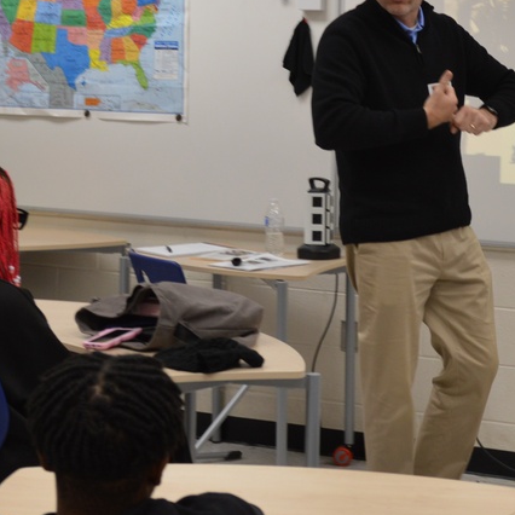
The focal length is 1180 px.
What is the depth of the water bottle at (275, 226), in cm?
469.9
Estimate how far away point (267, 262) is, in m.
4.32
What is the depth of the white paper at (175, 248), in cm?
456.6
